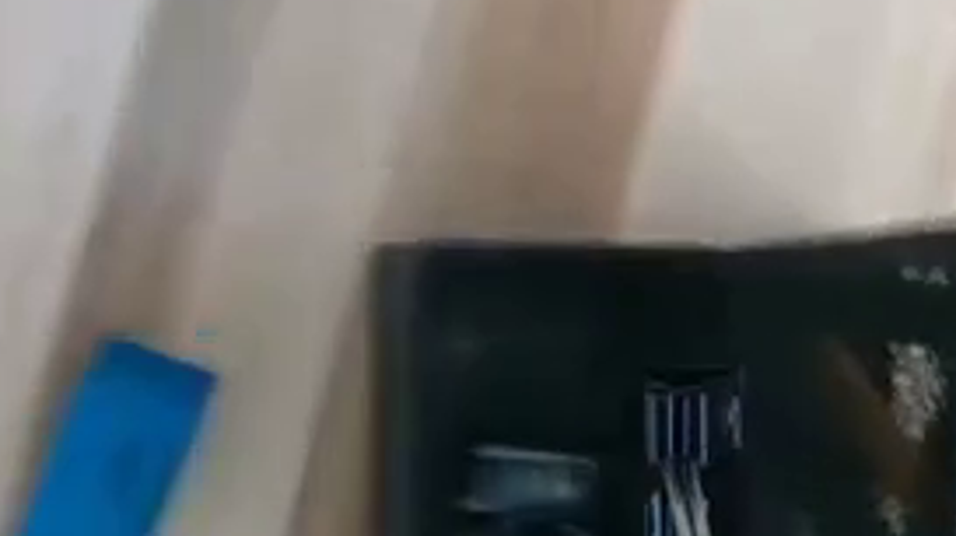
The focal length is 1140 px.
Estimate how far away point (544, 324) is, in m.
0.200
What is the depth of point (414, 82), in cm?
19.7
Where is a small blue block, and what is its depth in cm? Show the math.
Location: (141, 394)
Endpoints: (43, 475), (157, 521)
Size in pixels = sqrt((157 - 43)^2 + (521 - 475)^2) = 123 px
Actual size ≈ 1.8 cm
Depth = focal length * actual size / size in pixels = 1140 * 1.8 / 123 = 16.7 cm
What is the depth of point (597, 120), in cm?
20.9
